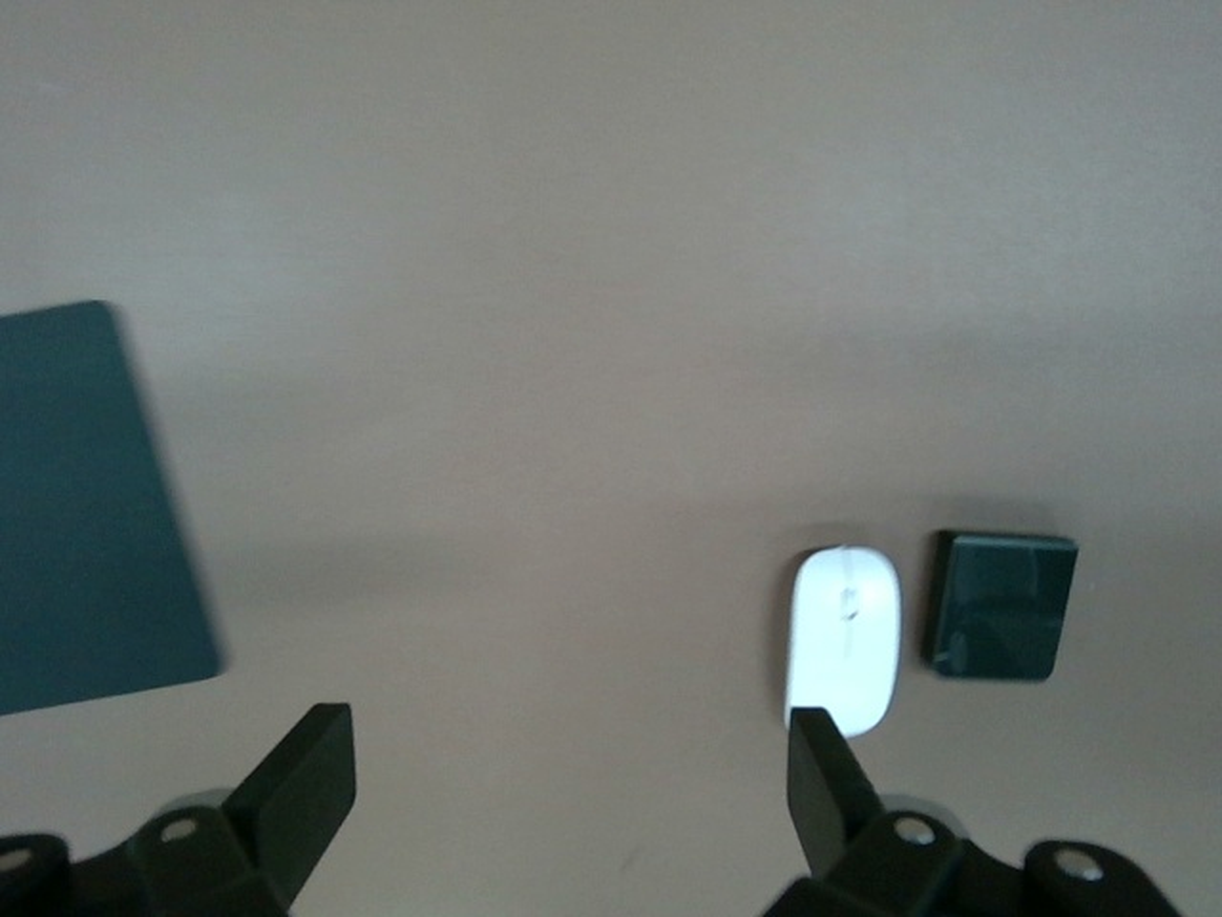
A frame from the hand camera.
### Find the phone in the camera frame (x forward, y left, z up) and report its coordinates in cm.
40.5, -21.3, -7.6

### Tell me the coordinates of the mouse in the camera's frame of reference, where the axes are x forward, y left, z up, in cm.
39.1, -11.9, -9.2

